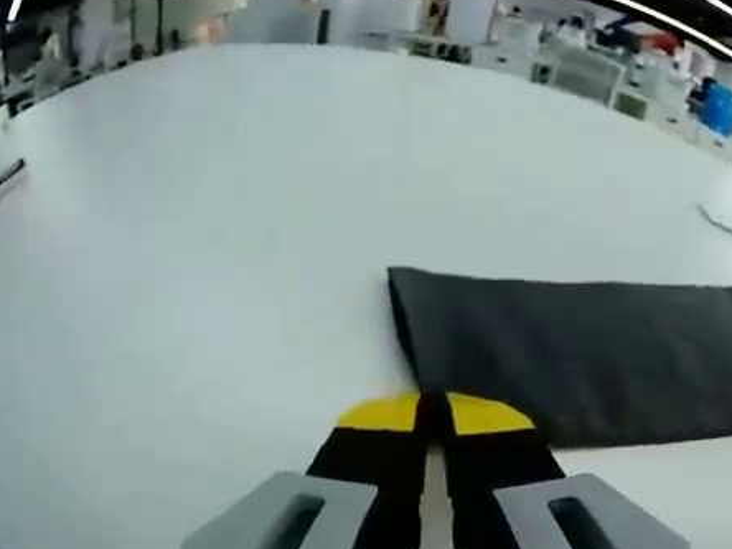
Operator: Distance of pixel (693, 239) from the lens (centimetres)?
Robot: 23 cm
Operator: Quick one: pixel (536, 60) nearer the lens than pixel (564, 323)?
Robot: No
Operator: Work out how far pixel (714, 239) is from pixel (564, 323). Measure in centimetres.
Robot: 29 cm
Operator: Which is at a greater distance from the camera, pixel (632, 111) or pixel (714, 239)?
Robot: Pixel (632, 111)
